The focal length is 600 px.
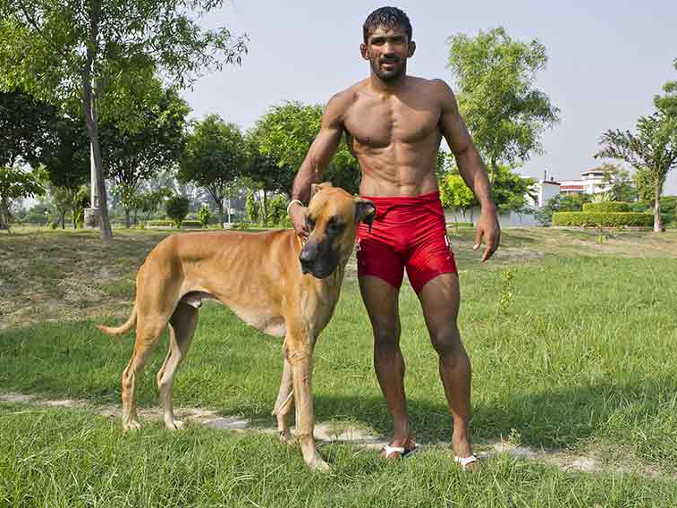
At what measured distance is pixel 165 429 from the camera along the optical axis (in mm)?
4351

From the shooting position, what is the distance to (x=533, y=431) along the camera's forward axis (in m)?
4.57

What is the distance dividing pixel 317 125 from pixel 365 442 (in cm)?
3378

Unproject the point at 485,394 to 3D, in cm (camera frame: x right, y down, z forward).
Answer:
(129, 124, 537)

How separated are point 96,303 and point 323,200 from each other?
8.09 m

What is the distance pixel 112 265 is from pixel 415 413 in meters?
9.54

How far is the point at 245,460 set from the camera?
3.55 meters

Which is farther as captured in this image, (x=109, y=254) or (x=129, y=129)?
(x=129, y=129)

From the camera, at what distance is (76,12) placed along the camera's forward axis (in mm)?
14174

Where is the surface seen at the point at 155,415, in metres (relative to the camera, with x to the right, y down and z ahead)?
(-1.58, 1.39, 5.15)

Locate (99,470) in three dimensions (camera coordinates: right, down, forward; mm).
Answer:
(-1289, 1171, 3228)

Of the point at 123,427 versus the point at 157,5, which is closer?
the point at 123,427

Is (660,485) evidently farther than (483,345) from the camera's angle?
No

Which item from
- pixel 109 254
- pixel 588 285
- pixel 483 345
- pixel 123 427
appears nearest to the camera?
pixel 123 427

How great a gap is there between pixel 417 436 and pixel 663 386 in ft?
7.34

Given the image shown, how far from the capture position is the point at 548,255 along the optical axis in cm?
2171

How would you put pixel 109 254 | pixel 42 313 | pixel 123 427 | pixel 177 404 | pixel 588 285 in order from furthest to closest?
1. pixel 109 254
2. pixel 588 285
3. pixel 42 313
4. pixel 177 404
5. pixel 123 427

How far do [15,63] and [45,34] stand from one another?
103 centimetres

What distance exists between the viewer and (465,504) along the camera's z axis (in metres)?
3.14

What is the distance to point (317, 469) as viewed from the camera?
360 cm

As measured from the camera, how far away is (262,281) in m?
4.32

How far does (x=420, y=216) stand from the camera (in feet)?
12.8

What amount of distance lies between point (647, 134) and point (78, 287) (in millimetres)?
36306
